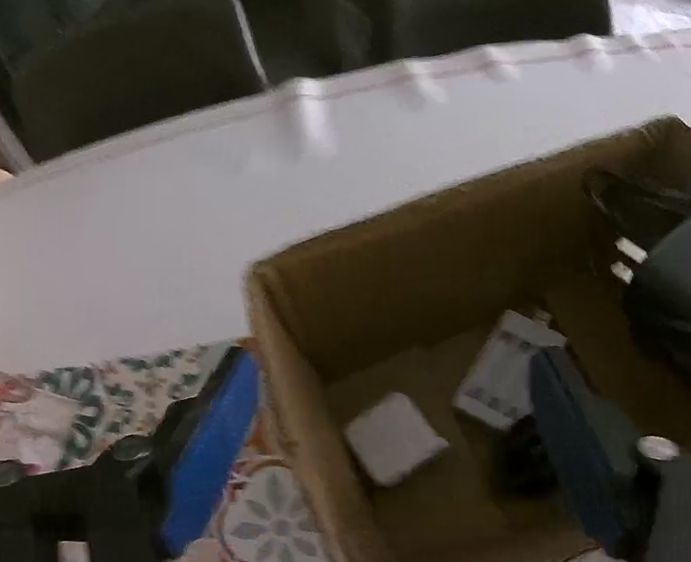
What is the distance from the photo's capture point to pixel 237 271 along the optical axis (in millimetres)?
395

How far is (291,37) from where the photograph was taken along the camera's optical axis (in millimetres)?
1893

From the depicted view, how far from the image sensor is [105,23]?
1.615ft

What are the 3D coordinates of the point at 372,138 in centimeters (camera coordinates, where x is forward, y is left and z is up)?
(45.2, -2.5, 13.8)

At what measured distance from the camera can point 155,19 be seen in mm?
490

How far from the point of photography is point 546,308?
1.003 feet

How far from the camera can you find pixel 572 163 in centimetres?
20.5

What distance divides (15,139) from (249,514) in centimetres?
182.1

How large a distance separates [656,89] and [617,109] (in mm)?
76

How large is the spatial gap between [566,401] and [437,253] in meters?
0.145

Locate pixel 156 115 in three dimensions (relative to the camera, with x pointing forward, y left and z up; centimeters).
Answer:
(55.7, 24.7, 20.5)

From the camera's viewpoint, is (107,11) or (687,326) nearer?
(687,326)

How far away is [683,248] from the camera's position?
14.0cm

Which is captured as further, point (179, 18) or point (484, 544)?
point (179, 18)

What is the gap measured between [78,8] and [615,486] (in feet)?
5.494

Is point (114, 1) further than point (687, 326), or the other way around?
point (114, 1)

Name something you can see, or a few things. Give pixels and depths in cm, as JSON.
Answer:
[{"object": "white block", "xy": [394, 439], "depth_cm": 26.2}, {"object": "cardboard box", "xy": [320, 325], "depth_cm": 24.9}]

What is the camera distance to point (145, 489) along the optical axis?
0.236 ft
